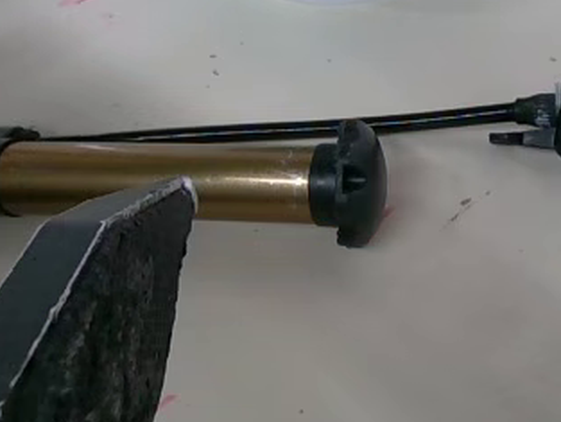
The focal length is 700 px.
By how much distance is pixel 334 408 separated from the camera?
0.214 metres

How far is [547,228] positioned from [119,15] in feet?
0.795

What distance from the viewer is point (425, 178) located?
257 millimetres

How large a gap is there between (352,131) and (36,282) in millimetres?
174

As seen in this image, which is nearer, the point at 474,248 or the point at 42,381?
the point at 42,381

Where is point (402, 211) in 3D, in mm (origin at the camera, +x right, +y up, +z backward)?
(44, 0, -252)

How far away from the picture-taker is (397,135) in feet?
0.897

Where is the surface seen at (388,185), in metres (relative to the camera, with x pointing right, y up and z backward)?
(0.040, 0.010, -0.259)

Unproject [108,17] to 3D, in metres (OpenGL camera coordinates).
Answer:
(-0.087, 0.100, -0.364)

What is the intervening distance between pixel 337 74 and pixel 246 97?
4.1 centimetres

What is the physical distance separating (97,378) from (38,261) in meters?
0.013

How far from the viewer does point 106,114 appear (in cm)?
31.6

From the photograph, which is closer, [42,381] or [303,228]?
[42,381]

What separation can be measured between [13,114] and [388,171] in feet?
0.575

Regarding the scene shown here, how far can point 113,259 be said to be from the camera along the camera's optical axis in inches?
2.98

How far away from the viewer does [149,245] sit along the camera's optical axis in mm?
85

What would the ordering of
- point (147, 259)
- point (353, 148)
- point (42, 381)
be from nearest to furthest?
point (42, 381) → point (147, 259) → point (353, 148)

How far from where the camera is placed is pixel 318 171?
0.230m

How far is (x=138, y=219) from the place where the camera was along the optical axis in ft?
0.268

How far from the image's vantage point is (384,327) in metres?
0.226

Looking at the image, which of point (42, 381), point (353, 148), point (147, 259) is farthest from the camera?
point (353, 148)

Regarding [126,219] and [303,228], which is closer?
[126,219]

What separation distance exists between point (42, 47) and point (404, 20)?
0.589ft
